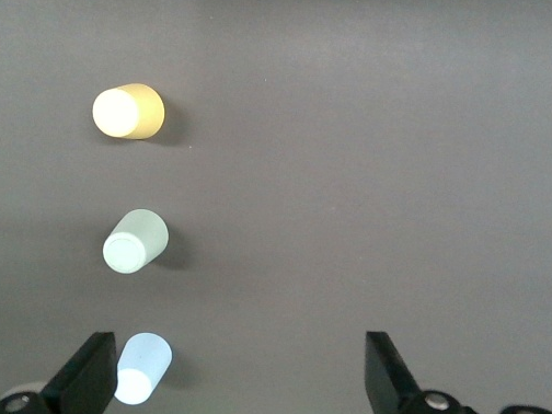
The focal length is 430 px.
Range to the spot at column 358, row 262? (Unit: centimeters) A rough figure will do. Reply in plain English.
The depth of the spot at column 358, row 262 is 64 centimeters.
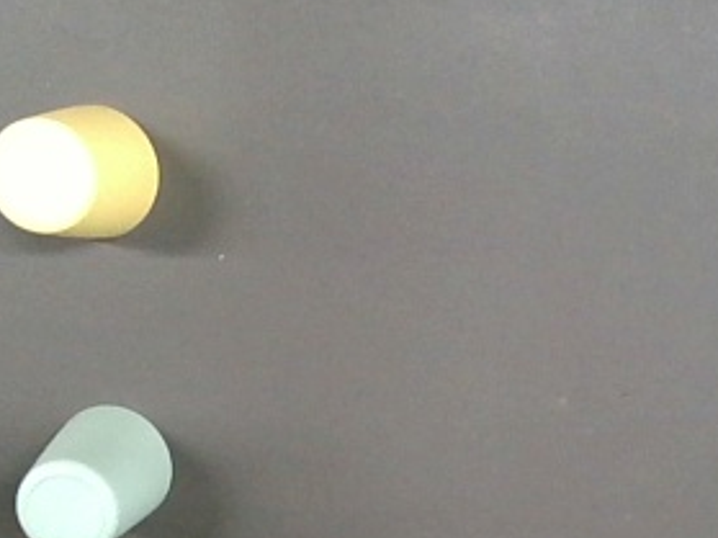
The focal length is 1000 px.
Range to the spot at column 634, row 199? (Unit: centimeters) A rough figure will do. Reply in plain English.
The depth of the spot at column 634, row 199 is 58 centimeters.
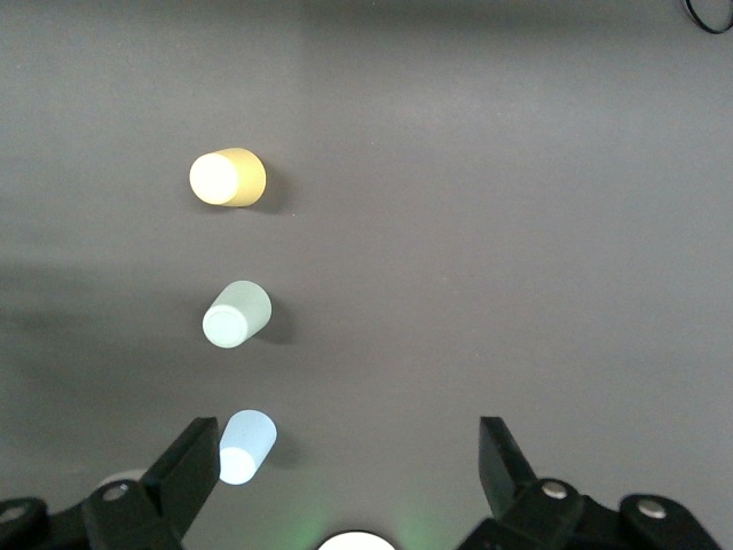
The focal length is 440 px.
Range to the spot at column 249, row 164? (Unit: centimeters) A rough figure will do. Reply in plain English.
The depth of the spot at column 249, row 164 is 54 centimeters.
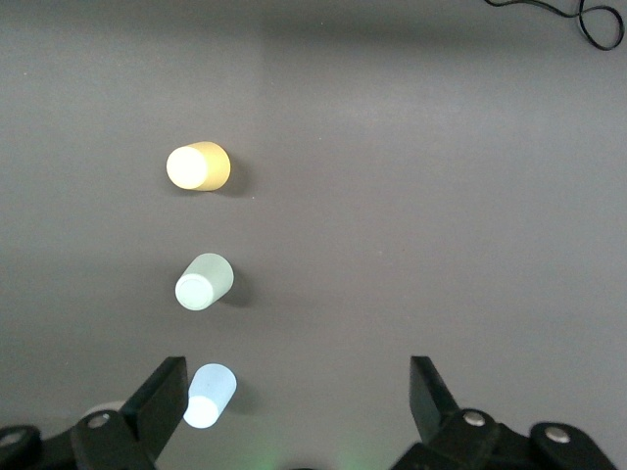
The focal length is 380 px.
Range to the spot at column 503, row 168? (Unit: centimeters) A rough figure will do. Reply in plain English.
The depth of the spot at column 503, row 168 is 58 centimeters.
